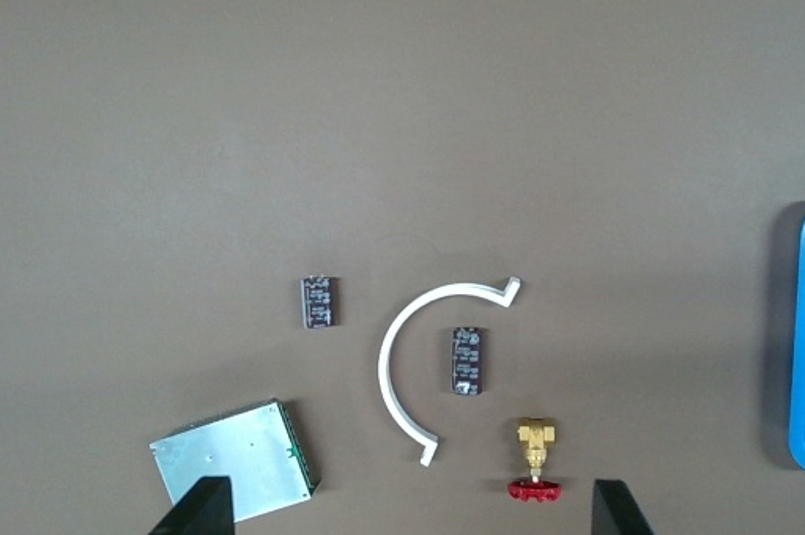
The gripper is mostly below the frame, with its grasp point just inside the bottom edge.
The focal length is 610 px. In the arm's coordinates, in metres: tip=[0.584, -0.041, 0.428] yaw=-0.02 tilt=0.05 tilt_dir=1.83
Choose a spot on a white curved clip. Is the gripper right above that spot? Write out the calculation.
White curved clip: at (503, 298)
Spot straight below the gripper: (447, 327)
Gap right in the image ≈ 0.053 m
Gap up in the image ≈ 0.030 m
Image right, in the arm's axes = (cos(yaw), sin(yaw)) = (cos(-0.02), sin(-0.02)) = (1.000, -0.020)
Image up, in the arm's axes = (-sin(yaw), cos(yaw)) = (0.020, 1.000)
Move = gap right × image right + gap up × image up = 0.053 × (1.000, -0.020) + 0.030 × (0.020, 1.000) = (0.054, 0.029) m
Target = tip + move = (0.584, -0.041) + (0.054, 0.029) = (0.638, -0.012) m
Length of the move = √(0.054² + 0.029²) = 0.061 m
Lined up (within 0.02 m)? 0.061 ≥ 0.02, so no
